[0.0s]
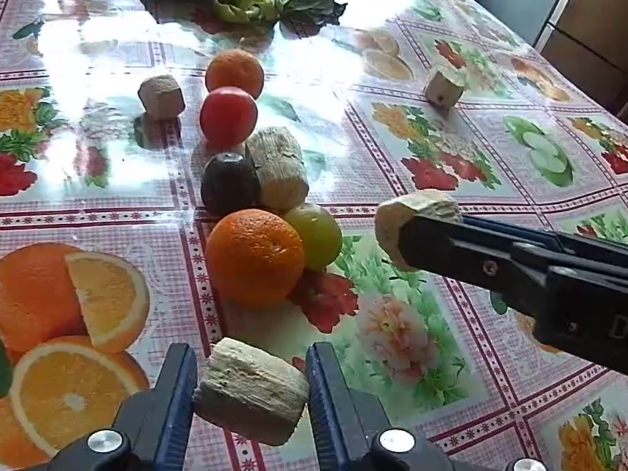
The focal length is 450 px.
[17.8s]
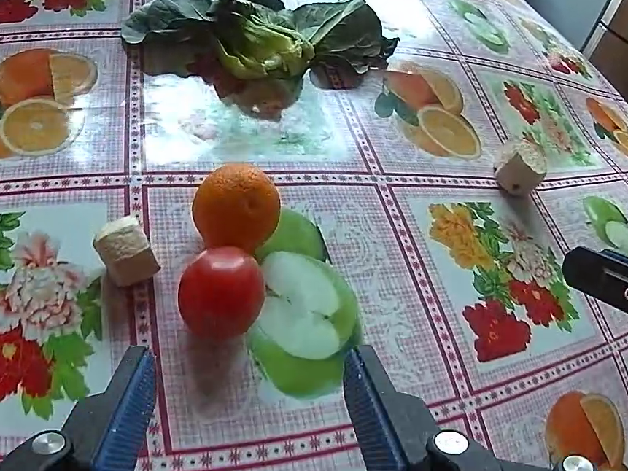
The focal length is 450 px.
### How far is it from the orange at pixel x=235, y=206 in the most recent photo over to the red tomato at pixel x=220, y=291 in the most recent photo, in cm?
Approx. 3.7 cm

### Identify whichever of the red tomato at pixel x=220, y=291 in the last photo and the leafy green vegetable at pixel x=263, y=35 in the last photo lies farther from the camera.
The leafy green vegetable

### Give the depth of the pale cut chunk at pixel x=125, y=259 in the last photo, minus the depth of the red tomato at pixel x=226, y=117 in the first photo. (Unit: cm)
-6.5 cm

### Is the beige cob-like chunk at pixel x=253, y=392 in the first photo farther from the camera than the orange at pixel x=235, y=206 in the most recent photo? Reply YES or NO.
NO

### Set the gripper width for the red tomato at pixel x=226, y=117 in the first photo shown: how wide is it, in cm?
Approx. 3.1 cm

